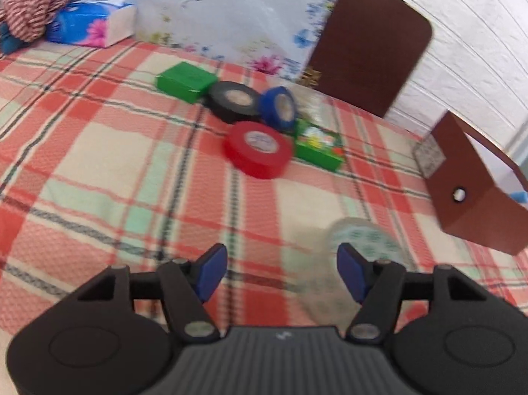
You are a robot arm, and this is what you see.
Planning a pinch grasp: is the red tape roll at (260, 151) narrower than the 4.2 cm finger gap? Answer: No
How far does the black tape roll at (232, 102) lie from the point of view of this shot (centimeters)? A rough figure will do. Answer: 33
